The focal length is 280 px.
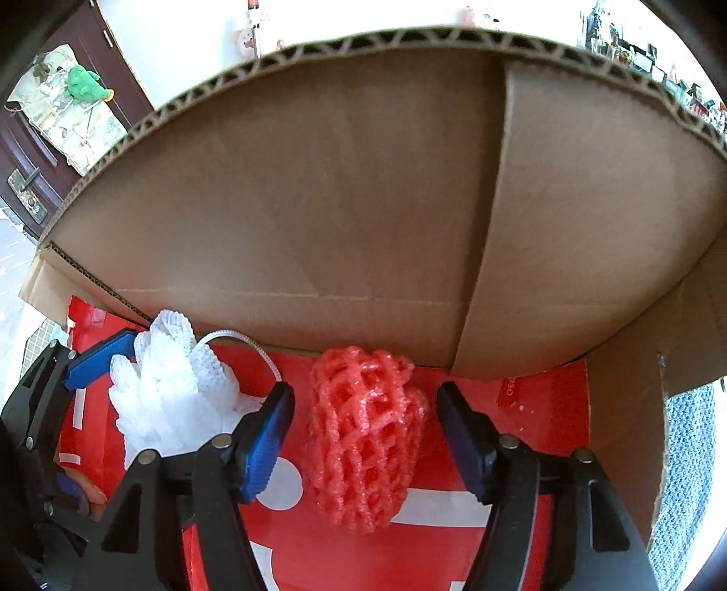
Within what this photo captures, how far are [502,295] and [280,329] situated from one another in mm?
93

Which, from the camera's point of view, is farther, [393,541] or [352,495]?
[393,541]

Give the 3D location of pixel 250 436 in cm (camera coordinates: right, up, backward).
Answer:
(-3.6, -3.9, -7.8)

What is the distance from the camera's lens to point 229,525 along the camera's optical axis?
1.69 inches

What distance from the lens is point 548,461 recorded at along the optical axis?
6.3cm

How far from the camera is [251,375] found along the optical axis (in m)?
0.153

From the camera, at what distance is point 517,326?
0.078m

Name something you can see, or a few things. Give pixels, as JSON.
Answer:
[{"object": "red foam net", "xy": [364, 437]}]

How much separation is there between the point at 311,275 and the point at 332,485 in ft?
0.226

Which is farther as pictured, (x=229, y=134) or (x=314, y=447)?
(x=314, y=447)

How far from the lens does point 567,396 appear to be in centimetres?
10.4

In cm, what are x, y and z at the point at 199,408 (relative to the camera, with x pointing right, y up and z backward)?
(-7.3, -4.1, -10.4)

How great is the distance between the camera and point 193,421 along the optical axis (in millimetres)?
101

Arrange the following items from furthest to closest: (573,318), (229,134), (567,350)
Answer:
(567,350) → (573,318) → (229,134)

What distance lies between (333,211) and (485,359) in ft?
0.283

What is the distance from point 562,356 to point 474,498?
0.077m

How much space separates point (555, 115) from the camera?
24mm

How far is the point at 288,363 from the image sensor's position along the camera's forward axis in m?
0.150
